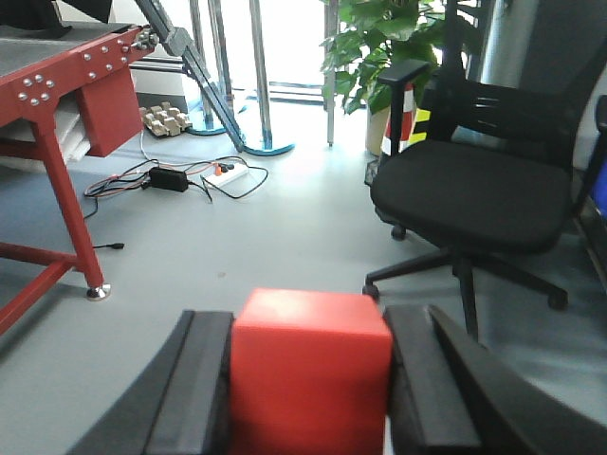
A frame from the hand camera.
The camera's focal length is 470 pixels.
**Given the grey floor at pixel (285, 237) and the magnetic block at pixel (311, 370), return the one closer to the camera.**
magnetic block

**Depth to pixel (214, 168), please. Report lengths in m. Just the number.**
2.29

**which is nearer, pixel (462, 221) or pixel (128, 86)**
pixel (462, 221)

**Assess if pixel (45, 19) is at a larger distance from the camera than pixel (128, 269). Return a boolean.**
false

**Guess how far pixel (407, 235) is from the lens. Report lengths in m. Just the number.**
1.83

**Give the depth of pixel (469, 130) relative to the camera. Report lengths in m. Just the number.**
1.56

